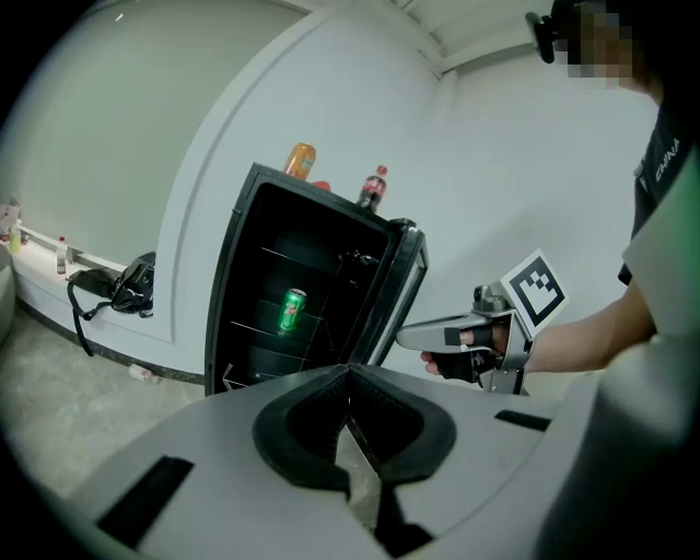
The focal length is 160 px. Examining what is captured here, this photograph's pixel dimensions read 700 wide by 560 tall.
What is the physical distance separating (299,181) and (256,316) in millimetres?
543

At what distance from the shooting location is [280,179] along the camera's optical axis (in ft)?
0.985

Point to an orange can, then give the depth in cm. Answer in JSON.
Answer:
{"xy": [302, 160], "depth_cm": 34.9}

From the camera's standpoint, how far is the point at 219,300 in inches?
12.55

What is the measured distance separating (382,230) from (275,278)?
1.455ft

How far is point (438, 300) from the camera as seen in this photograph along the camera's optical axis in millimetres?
618

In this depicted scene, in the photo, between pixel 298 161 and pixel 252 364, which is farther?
pixel 252 364

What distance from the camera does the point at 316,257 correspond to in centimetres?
63.2

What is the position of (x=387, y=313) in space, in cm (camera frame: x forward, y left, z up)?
(36.9, -8.3, -7.4)

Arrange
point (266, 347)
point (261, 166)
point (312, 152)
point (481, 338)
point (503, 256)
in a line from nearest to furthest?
point (481, 338) → point (261, 166) → point (312, 152) → point (503, 256) → point (266, 347)

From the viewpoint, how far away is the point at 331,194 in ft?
1.096

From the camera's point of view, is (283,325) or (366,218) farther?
(283,325)

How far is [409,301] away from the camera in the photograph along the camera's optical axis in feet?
2.227

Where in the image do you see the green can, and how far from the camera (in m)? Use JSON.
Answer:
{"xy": [292, 308], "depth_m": 0.449}

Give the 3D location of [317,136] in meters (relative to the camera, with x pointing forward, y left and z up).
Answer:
(0.525, 0.133, 0.575)

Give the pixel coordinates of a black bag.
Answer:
(119,290)

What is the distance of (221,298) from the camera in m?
0.319

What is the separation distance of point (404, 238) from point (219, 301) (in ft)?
1.463

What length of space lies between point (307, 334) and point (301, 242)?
39.5 cm

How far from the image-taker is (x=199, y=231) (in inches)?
18.77
